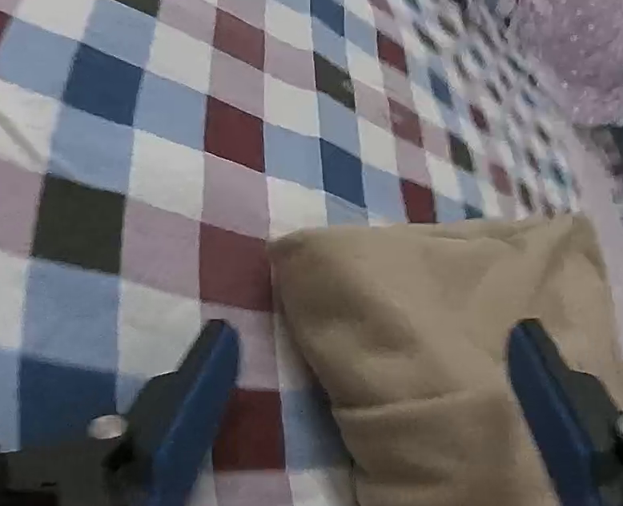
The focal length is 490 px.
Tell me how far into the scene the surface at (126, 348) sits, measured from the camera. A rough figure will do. Looks like 117 mm.
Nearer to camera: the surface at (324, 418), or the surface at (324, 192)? Closer: the surface at (324, 418)
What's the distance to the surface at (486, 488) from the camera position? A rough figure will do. 112 mm or so.
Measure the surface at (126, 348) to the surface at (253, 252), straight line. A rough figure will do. About 54 mm apart.
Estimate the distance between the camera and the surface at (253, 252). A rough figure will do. 156 mm.
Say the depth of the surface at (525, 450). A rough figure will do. Close to 114 mm.
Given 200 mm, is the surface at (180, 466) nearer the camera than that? Yes.
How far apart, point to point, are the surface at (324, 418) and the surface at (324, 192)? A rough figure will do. They're about 84 mm apart.
